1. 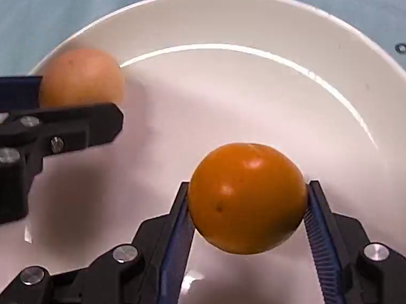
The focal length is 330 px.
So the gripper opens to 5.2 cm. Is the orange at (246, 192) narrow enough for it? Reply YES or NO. YES
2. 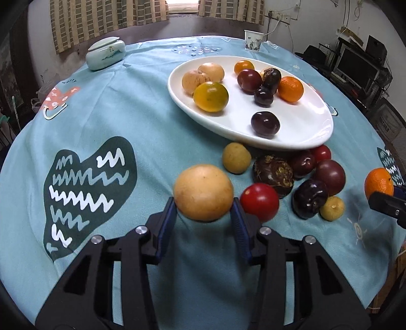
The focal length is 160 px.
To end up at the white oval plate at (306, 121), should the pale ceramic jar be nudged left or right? right
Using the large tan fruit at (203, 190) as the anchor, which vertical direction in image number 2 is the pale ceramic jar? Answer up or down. up
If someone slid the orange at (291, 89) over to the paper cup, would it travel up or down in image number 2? up
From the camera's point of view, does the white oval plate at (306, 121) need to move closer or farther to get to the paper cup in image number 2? farther
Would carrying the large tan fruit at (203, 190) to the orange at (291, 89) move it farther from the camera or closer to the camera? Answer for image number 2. farther
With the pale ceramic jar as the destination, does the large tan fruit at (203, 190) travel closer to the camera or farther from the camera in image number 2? farther
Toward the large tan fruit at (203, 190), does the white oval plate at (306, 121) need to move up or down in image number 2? down
